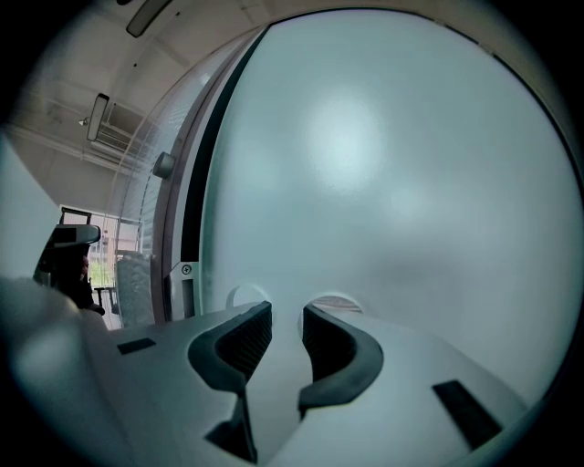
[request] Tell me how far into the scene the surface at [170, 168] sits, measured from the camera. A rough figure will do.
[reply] 13 centimetres
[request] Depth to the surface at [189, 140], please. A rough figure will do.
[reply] 14 centimetres
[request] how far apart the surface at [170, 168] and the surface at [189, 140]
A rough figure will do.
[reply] 5 centimetres
